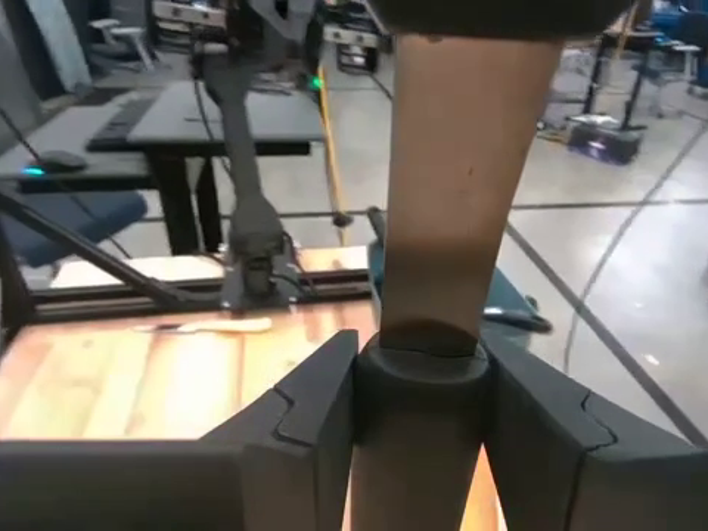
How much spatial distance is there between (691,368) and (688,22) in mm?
4738

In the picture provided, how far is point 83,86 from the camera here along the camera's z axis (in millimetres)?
4502

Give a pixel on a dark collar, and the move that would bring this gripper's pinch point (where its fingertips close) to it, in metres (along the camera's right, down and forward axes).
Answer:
[422,354], offset (-0.003, -0.002, -0.018)

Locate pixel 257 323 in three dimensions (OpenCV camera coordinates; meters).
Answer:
(-0.152, 0.092, 0.768)

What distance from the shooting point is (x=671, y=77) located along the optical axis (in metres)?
5.244

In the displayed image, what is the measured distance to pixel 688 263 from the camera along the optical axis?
2638 millimetres

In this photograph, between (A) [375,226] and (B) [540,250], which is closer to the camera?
(A) [375,226]

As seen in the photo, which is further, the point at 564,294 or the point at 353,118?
the point at 353,118

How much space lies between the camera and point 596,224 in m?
3.036

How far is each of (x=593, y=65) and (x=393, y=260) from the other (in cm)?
544.7

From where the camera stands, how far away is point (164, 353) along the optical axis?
71.3 centimetres

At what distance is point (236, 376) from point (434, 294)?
2.086 ft

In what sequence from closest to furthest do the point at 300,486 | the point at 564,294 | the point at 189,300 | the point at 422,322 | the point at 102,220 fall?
the point at 300,486, the point at 422,322, the point at 189,300, the point at 102,220, the point at 564,294

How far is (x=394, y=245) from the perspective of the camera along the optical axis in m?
0.082

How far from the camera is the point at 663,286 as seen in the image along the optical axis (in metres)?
2.432

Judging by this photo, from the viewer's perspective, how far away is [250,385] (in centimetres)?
66.4

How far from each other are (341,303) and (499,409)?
0.742 metres

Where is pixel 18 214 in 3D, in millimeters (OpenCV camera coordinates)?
(-453, -69, 667)
